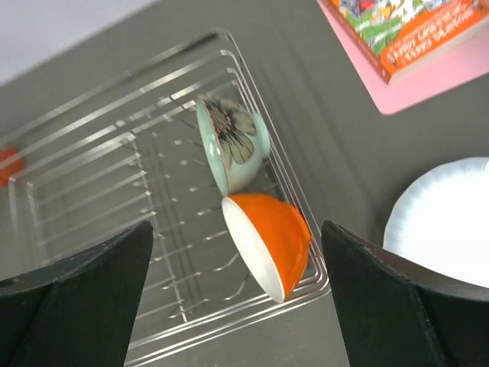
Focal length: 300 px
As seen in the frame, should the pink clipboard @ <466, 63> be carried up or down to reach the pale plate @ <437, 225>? Down
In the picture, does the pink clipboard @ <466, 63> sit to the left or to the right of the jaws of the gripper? Right
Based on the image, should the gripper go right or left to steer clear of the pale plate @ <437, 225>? Left
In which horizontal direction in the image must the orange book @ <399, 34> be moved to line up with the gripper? Left
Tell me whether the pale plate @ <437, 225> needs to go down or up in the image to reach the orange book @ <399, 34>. Up
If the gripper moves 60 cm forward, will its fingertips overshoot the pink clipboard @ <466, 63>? Yes
